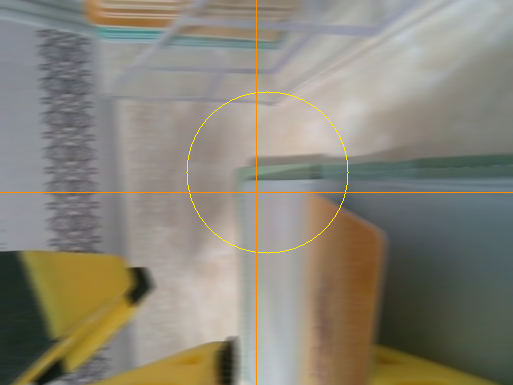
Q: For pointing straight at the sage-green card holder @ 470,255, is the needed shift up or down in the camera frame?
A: Up
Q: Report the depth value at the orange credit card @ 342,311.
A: 0.080 meters
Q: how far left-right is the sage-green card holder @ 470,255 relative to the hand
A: Right by 0.041 meters
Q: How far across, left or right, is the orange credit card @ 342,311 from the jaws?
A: Right by 0.012 meters
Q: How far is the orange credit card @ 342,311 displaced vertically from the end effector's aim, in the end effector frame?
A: Up by 0.020 meters
